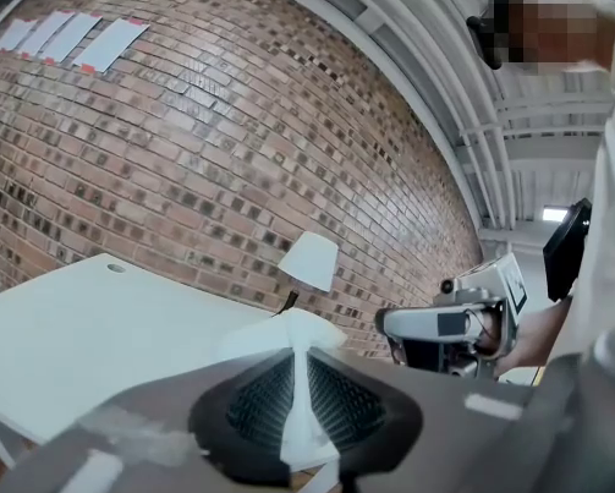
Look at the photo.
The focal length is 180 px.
Prompt: At what distance from the camera does the tissue @ <292, 340> appear?
Response: About 11.1 centimeters.

Prompt: What's the as-the-crow-flies distance from the surface at <160, 168> to the tissue @ <292, 340>?
Response: About 72.2 centimeters.

Prompt: Work out which of the surface at <443, 259> and the surface at <184, 267> is closer to the camera.
Response: The surface at <184, 267>.

Prompt: What's the range from the camera to the surface at <223, 279>?
Response: About 66.3 centimeters.

